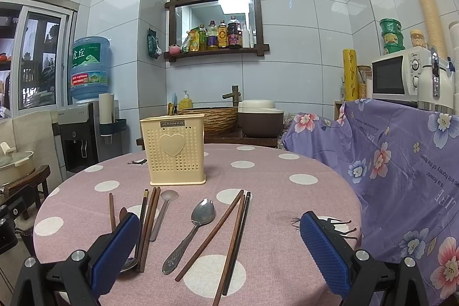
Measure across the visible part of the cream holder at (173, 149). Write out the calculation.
True size ~ 13.1 cm
Edge pixels: (146, 152), (203, 149)
Apparent size = sqrt((203 - 146)**2 + (152 - 149)**2) = 57 px
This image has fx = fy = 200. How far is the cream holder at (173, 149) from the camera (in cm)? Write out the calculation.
Distance = focal length * true size / apparent size = 200 * 13.1 / 57 = 46.0 cm
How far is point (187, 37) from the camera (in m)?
1.259
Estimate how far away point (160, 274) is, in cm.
19.6
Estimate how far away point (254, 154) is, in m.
0.684
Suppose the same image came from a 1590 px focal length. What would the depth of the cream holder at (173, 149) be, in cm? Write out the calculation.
Distance = focal length * true size / apparent size = 1590 * 13.1 / 57 = 365.4 cm
